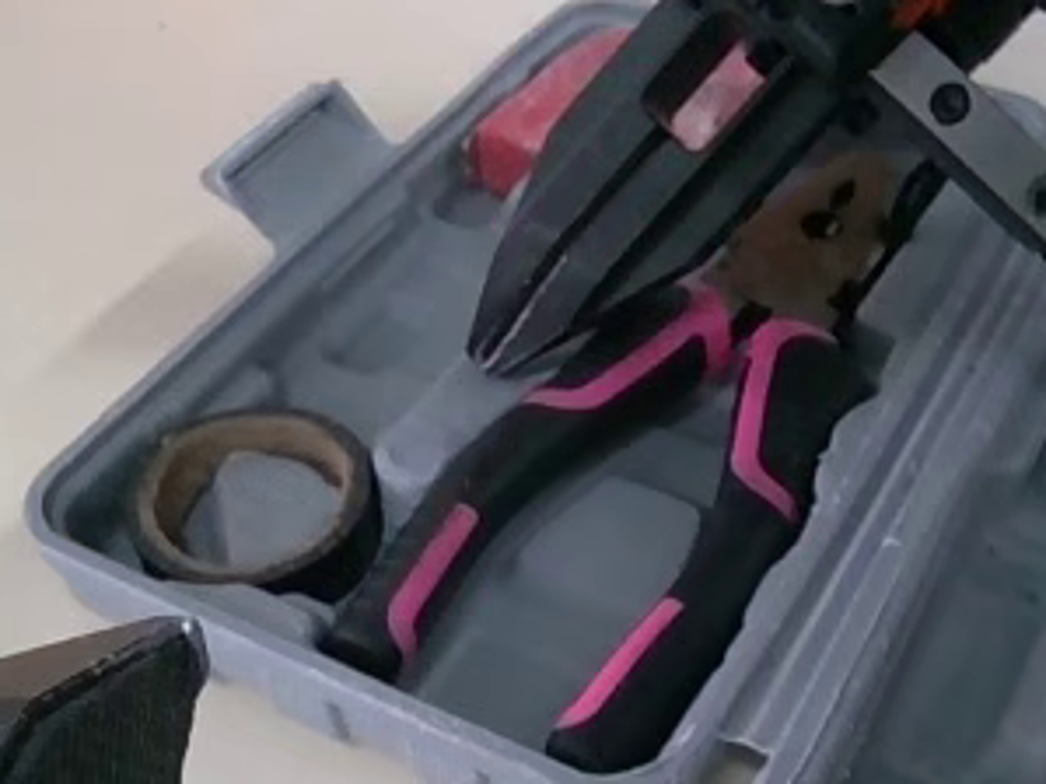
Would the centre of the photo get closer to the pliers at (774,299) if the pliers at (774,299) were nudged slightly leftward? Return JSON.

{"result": "yes"}

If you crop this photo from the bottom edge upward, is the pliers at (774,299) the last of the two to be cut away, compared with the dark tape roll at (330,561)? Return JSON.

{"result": "yes"}

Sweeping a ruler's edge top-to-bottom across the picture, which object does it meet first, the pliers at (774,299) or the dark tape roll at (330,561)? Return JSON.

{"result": "the pliers"}

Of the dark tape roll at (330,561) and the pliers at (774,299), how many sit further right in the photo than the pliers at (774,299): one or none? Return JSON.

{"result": "none"}

